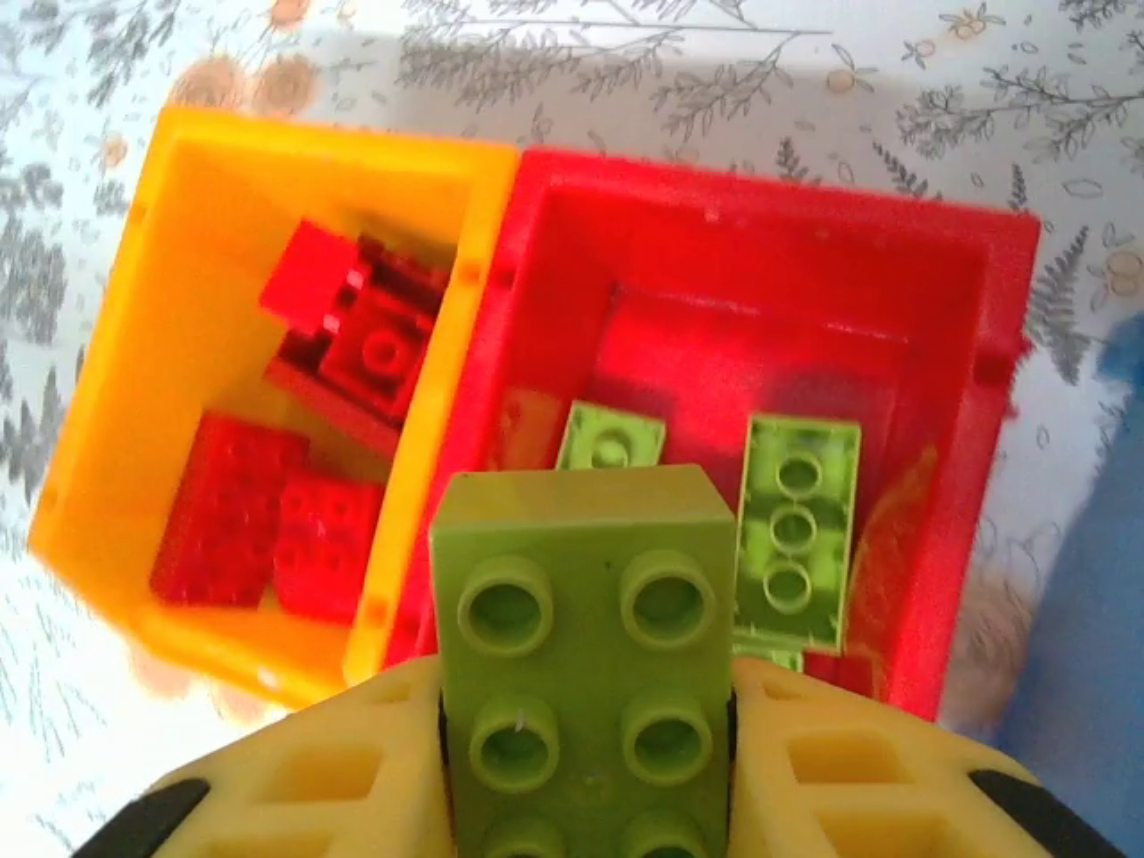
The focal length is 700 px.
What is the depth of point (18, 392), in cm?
31.6
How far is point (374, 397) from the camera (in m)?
0.221
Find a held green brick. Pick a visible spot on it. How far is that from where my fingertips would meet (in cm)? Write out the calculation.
Where the fingertips would meet: pixel (586, 694), depth ≈ 9.3 cm
Held green brick: pixel (587, 662), depth ≈ 7.2 cm
Ahead = object depth - fingertip depth = 7.2 - 9.3 = -2.1 cm
Right of the fingertips ≈ 0.0 cm
Down from the fingertips ≈ -1.2 cm
Distance = √(ahead² + right² + down²) = √((-2.1)² + 0.0² + (-1.2)²) = 2.4 cm
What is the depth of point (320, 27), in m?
0.297
